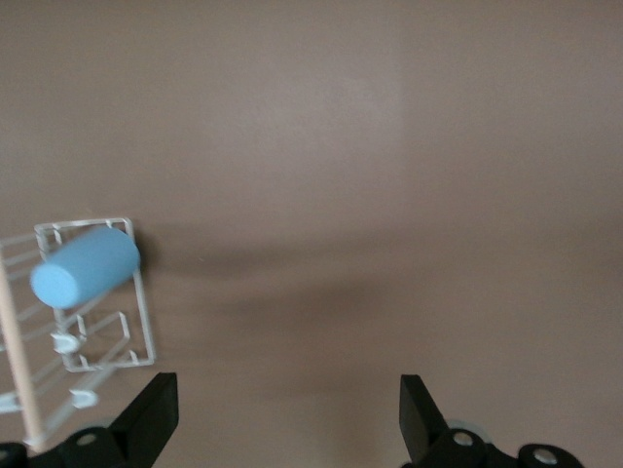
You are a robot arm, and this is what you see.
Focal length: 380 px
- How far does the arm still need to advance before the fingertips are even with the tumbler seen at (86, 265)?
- 263 millimeters.
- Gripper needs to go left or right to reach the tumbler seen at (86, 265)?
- Left.
